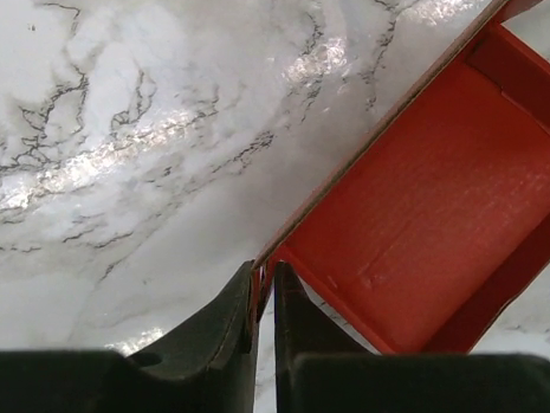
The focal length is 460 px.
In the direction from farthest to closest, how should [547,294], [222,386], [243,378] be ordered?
[547,294] > [243,378] > [222,386]

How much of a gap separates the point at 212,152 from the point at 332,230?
64 mm

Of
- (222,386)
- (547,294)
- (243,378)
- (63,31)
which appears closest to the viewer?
(222,386)

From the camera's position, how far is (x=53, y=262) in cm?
20.3

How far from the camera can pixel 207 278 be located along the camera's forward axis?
0.211m

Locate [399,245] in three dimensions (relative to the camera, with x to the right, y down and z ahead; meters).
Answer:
(0.056, 0.018, 0.207)

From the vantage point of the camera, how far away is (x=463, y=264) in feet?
0.681

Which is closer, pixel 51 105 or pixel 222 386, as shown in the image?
pixel 222 386

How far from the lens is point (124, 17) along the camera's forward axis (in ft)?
0.647

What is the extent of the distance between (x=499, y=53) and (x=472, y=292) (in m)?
0.105

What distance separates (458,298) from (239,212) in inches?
4.20

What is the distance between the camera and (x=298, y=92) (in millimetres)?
207

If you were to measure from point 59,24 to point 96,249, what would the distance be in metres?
0.096

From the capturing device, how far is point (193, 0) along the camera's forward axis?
0.199 metres

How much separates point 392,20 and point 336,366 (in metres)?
0.206

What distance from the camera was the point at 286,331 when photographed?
0.291ft

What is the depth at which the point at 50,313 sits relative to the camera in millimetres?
205

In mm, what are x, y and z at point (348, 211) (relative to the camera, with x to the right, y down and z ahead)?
(33, 2, 206)

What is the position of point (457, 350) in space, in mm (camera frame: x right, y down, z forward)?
(78, 62, 195)

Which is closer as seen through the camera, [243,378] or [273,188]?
[243,378]

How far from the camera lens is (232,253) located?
0.211m

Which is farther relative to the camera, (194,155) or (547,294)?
(547,294)

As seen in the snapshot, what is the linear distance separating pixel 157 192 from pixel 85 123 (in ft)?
0.137
